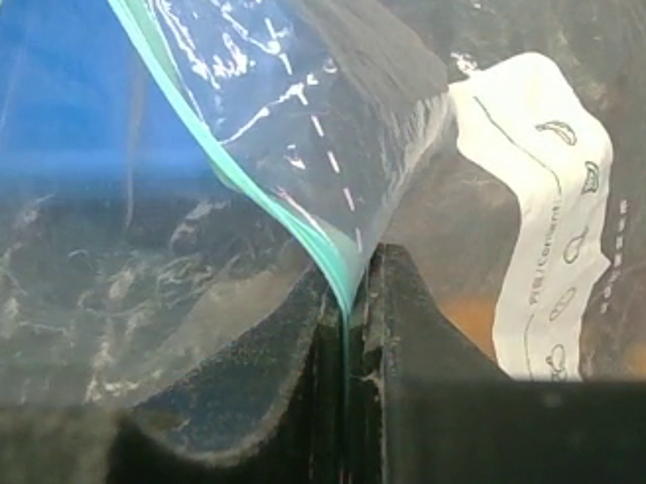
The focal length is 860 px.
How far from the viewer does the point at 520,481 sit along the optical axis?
33 millimetres

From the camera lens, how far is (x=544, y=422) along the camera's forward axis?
34 millimetres

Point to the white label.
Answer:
(546, 209)

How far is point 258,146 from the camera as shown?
120 mm

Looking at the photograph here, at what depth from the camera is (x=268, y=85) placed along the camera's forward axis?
0.123 m

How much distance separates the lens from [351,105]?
13.3 cm

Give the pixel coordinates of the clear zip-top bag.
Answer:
(215, 176)

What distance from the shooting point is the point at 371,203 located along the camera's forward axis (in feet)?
0.429

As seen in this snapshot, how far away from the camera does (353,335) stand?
11.8 cm

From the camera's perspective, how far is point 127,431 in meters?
0.042
